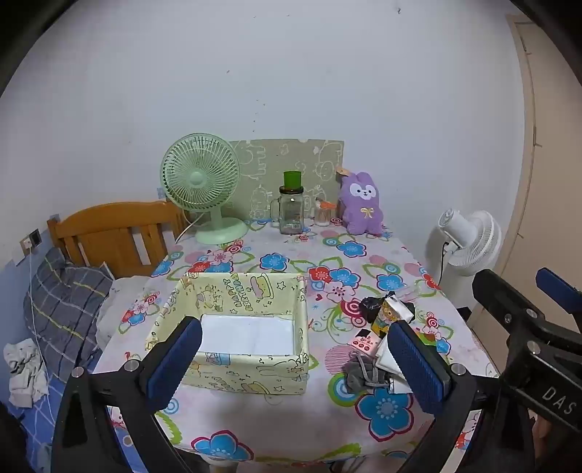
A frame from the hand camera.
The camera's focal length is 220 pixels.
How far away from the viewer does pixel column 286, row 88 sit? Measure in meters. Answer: It's roughly 0.582 m from the lens.
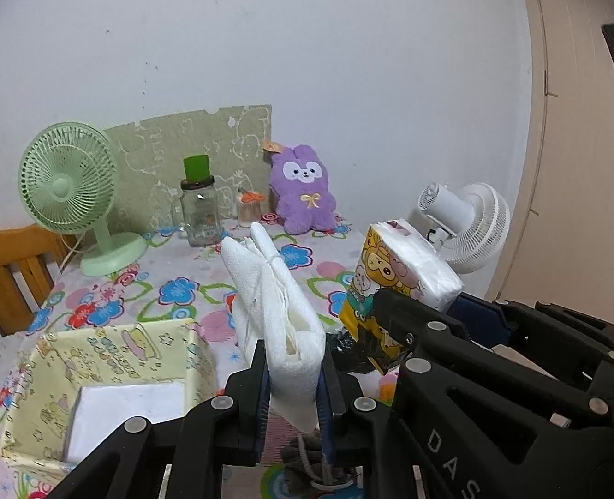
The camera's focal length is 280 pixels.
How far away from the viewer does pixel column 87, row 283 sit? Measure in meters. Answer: It's roughly 0.451 m from the lens.
